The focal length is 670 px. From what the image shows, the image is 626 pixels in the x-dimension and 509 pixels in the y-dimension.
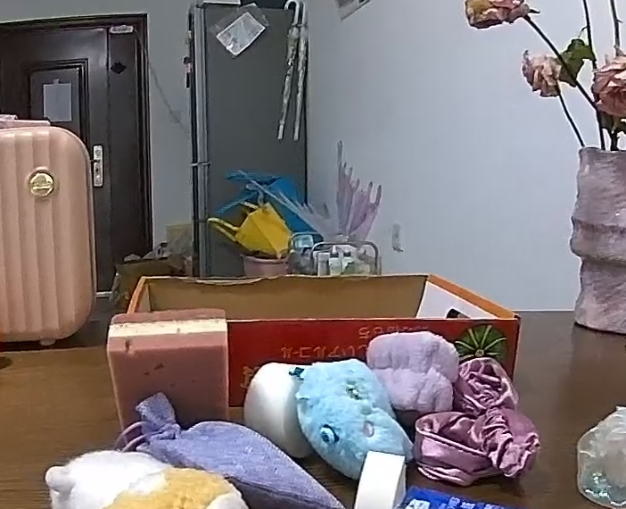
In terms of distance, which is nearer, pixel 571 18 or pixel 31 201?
pixel 31 201

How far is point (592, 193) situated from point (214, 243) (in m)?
2.563

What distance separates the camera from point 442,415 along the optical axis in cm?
42.2

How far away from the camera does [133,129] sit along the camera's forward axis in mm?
4773

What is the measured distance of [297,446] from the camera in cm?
40.8

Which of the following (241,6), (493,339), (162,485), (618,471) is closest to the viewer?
(162,485)

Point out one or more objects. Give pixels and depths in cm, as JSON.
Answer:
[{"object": "purple satin scrunchie", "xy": [479, 431], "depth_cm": 41.2}, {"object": "pink sponge block", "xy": [171, 355], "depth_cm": 37.0}, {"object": "lavender sachet pouch", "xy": [234, 463], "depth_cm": 29.2}, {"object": "blue plush", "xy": [345, 418], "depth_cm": 37.4}]

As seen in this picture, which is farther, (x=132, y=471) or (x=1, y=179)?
(x=1, y=179)

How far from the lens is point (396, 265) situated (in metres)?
2.227

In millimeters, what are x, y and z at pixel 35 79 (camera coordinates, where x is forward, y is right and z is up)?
(4533, -1977, 1356)

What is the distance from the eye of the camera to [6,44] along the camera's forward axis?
443.1cm

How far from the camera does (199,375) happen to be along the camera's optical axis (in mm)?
381

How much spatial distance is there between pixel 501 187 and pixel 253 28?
2019 millimetres

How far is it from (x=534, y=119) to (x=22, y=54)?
4.184 meters

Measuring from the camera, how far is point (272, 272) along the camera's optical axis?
9.369 feet

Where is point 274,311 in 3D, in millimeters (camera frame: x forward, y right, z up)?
(732, -43, -62)

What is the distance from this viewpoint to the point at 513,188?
1518mm

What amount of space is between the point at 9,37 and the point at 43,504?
4917 millimetres
